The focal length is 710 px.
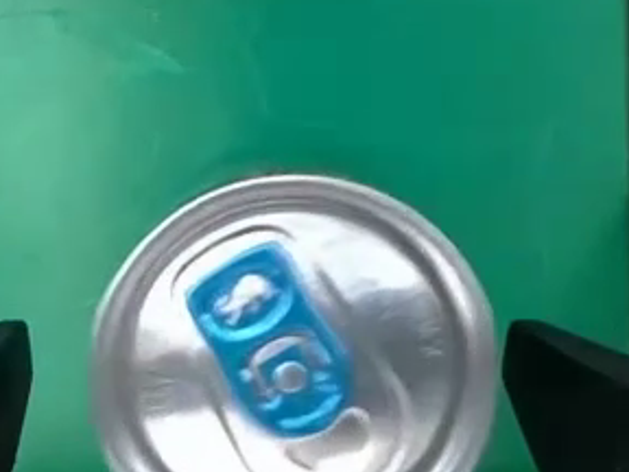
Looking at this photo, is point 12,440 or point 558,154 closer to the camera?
point 12,440

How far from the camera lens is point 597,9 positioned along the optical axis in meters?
0.23

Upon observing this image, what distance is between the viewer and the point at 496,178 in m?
0.23

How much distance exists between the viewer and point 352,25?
0.22m

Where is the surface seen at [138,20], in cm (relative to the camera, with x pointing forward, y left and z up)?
(21.0, 5.4, 6.6)

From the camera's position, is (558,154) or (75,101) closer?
(75,101)

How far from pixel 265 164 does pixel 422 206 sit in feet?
0.17

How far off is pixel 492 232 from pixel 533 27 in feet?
0.21

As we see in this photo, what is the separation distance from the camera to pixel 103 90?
211mm

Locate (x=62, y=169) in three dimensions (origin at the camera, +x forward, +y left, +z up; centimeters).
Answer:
(21.3, 7.9, 2.1)

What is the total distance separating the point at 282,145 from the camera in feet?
0.72

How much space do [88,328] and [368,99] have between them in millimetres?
114

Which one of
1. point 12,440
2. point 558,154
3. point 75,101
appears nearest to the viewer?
point 12,440

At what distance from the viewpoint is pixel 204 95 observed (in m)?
0.21

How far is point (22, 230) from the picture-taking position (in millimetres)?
214

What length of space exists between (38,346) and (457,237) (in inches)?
5.48

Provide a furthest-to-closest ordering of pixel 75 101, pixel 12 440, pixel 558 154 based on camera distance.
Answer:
pixel 558 154
pixel 75 101
pixel 12 440

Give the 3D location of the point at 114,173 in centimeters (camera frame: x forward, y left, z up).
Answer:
(21.5, 6.3, 1.9)

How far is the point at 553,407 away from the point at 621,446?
1.3 centimetres

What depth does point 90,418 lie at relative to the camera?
0.744 feet

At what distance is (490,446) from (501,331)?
0.04 m

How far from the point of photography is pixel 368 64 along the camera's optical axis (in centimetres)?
22.1
